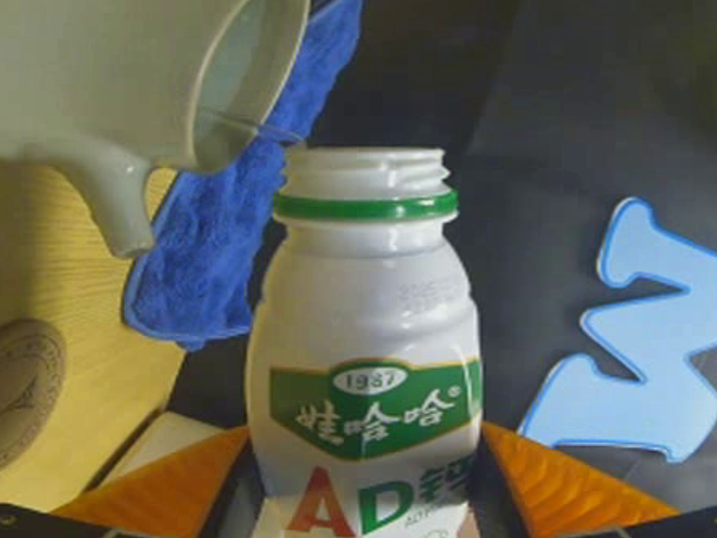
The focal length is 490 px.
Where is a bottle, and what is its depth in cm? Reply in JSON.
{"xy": [364, 351], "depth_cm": 9.7}
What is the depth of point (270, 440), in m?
0.112
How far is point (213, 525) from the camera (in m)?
0.088
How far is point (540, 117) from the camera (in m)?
0.448
